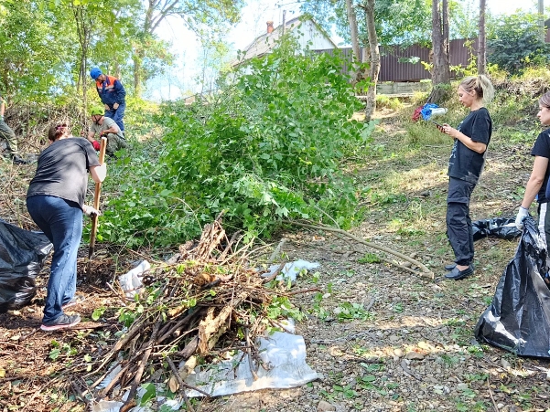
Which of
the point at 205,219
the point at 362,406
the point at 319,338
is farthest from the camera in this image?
the point at 205,219

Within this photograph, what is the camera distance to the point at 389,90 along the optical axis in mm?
20706

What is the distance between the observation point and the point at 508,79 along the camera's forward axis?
1127cm

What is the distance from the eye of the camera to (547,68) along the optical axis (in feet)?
37.3

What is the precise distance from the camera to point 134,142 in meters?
9.30

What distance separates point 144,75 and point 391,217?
26.7 meters

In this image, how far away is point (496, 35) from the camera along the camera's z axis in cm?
1509

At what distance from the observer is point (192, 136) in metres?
5.54

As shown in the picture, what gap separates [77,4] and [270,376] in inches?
121

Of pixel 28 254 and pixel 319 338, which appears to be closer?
pixel 319 338

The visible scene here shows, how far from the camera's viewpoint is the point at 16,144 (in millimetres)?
8588

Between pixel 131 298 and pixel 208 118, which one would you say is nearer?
pixel 131 298

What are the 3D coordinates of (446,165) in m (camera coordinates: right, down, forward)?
(2.64, -0.62, 7.43)

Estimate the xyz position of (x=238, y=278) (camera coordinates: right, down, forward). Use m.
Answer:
(-0.24, 0.48, 3.30)

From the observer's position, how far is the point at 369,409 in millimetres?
2541

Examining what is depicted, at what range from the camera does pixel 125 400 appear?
2.76 m

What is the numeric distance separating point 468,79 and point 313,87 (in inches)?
108

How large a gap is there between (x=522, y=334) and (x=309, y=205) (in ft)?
9.04

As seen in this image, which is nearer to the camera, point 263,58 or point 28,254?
point 28,254

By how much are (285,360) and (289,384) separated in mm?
170

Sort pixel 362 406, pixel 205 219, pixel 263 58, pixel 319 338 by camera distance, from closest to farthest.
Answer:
1. pixel 362 406
2. pixel 319 338
3. pixel 205 219
4. pixel 263 58

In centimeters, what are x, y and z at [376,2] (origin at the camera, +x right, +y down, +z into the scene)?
(436, -875, 2090)

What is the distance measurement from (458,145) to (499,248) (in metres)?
1.26
